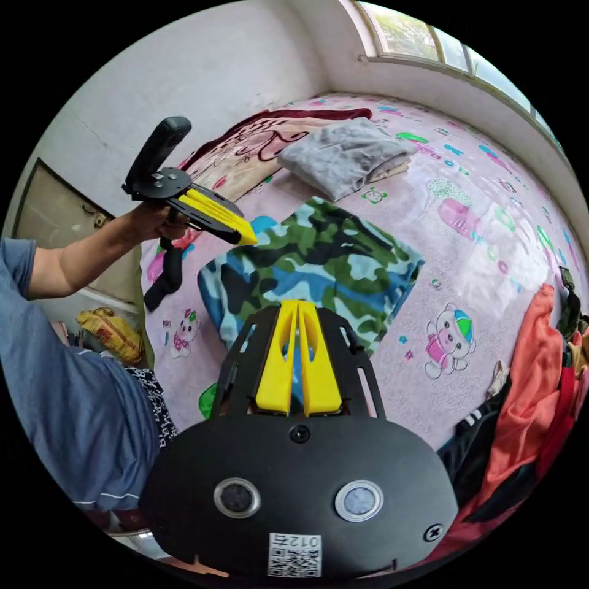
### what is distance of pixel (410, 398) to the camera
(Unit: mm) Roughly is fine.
280 mm.

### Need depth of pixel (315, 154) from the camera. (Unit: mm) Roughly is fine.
464 mm.

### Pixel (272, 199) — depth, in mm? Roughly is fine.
573 mm.

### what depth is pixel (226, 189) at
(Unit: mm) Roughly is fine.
635 mm.

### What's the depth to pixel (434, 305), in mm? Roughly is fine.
319 mm.

